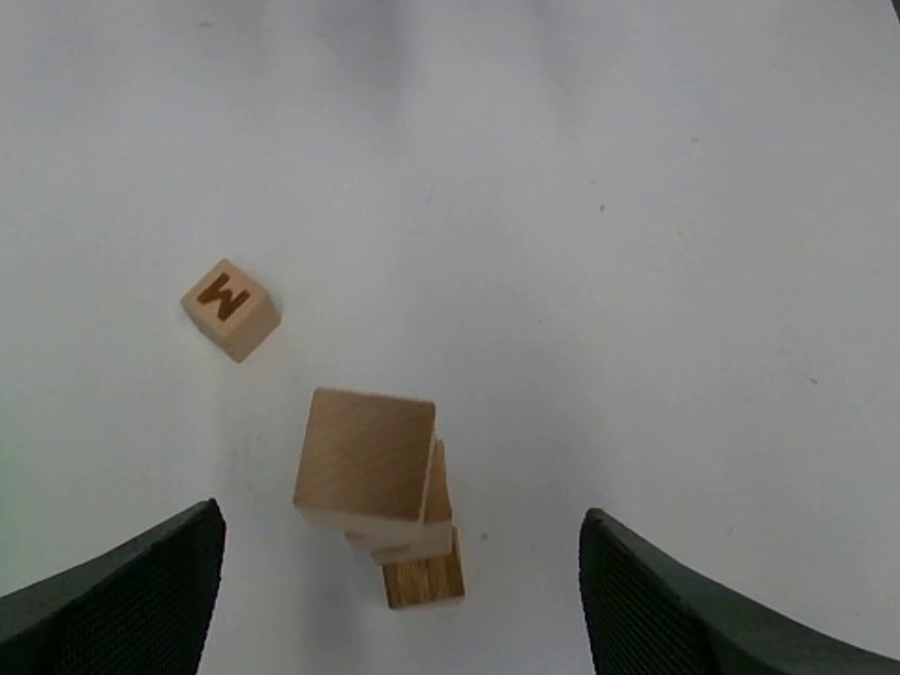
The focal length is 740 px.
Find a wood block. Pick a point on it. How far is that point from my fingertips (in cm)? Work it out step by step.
Where the fingertips would meet: at (397, 523), depth ≈ 14.9 cm
Wood block: at (231, 308), depth ≈ 33.2 cm
Forward = object depth - fingertip depth = 33.2 - 14.9 = 18.3 cm
Right of the fingertips ≈ -8.2 cm
Down from the fingertips ≈ -7.5 cm
Distance = sqrt(forward^2 + right^2 + down^2) = sqrt(18.3^2 + (-8.2)^2 + (-7.5)^2) = 21.4 cm
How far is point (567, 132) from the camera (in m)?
0.394
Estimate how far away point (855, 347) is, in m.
0.359
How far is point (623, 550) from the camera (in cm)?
11.8
